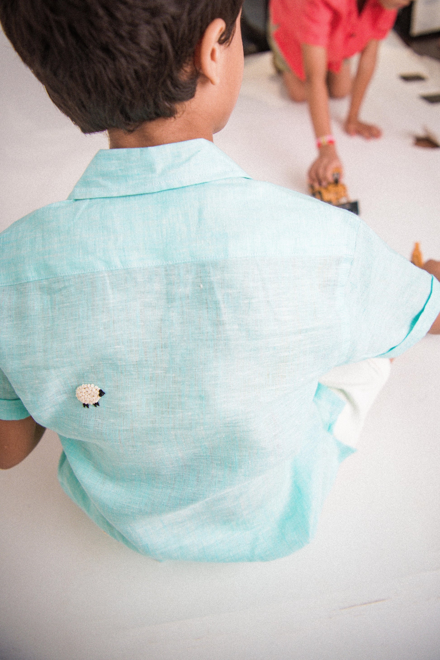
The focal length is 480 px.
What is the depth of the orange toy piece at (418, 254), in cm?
99.3
